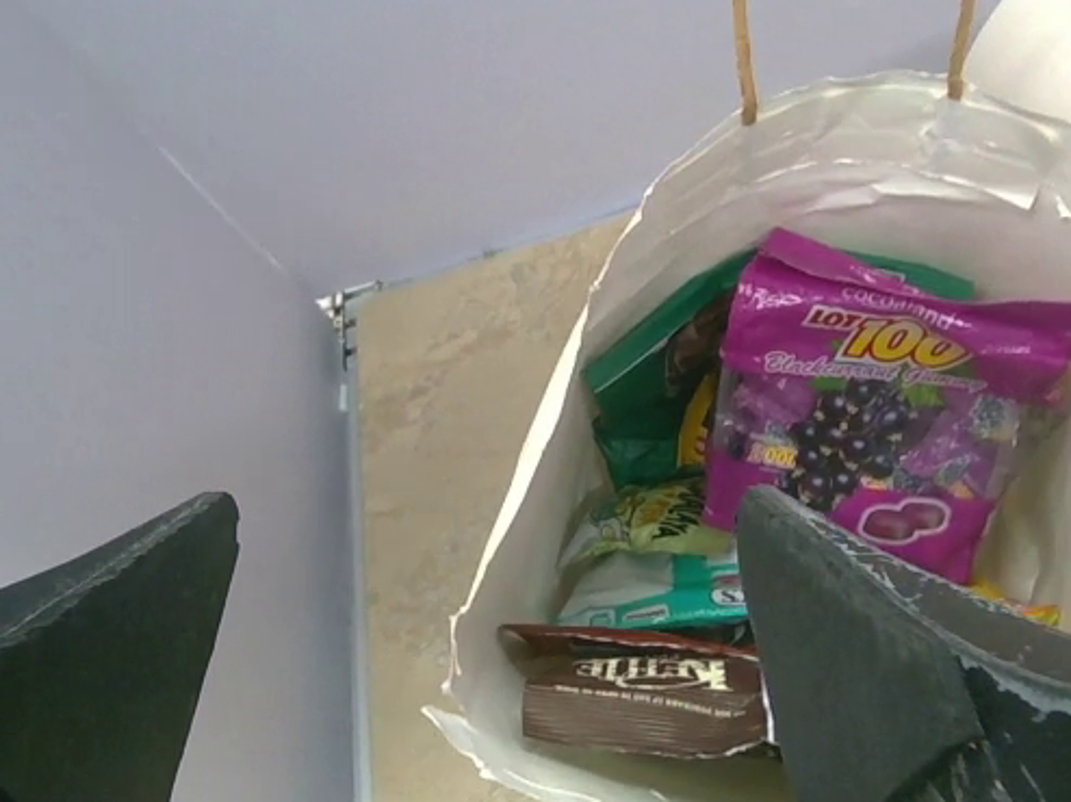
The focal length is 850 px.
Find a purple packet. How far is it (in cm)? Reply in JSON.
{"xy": [879, 399], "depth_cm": 37.3}
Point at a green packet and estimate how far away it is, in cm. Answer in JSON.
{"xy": [653, 382], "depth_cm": 44.5}
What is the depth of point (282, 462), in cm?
62.5
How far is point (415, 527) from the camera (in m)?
0.623
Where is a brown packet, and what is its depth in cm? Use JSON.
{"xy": [642, 692], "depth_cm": 28.4}
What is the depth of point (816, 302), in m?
0.351
